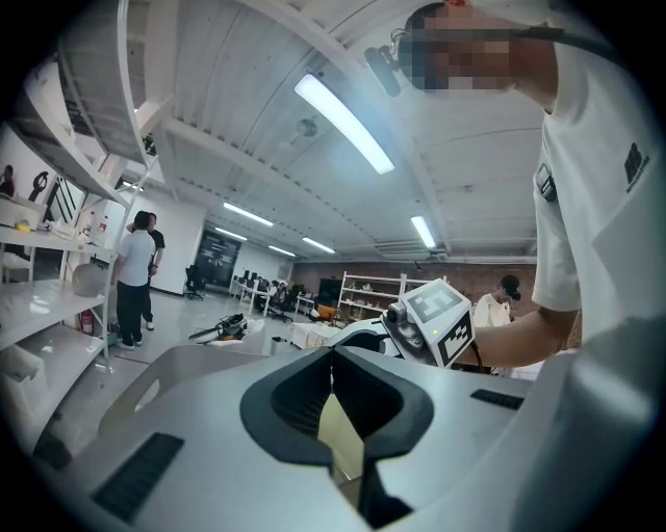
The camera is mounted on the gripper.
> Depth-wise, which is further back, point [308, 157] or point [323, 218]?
Point [323, 218]
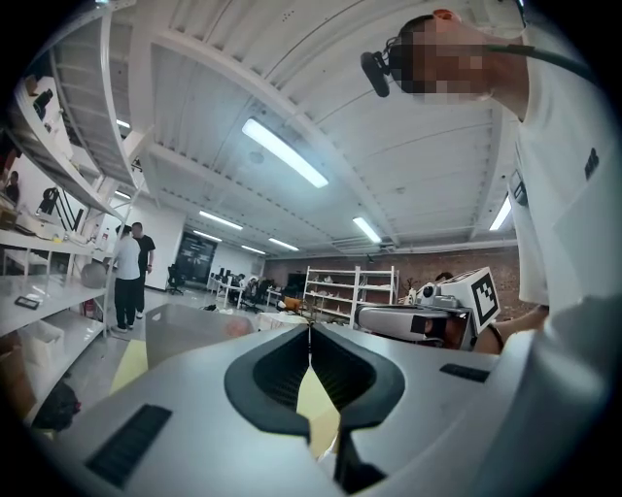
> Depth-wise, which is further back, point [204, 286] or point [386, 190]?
Point [204, 286]
